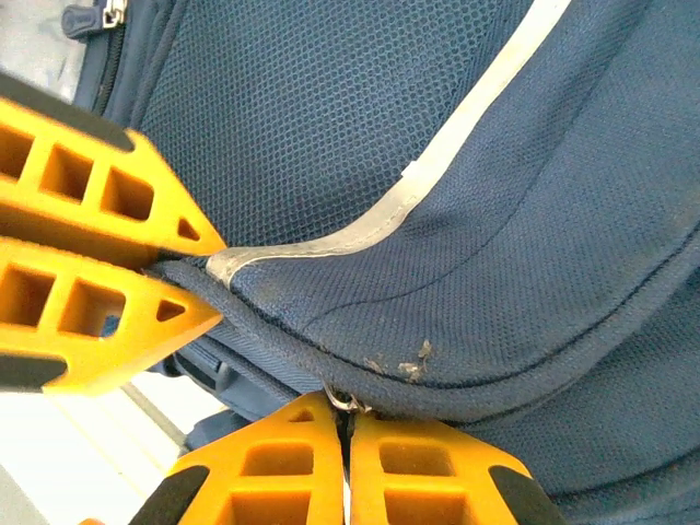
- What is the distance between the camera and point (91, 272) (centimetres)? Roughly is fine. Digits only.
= 8
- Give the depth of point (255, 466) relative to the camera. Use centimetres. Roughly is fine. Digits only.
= 7
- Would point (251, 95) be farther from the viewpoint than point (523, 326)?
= Yep
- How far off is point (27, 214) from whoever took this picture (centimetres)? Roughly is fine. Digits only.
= 8
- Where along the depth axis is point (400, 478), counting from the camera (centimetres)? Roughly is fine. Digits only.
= 6
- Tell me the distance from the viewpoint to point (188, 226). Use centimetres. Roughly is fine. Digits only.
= 10
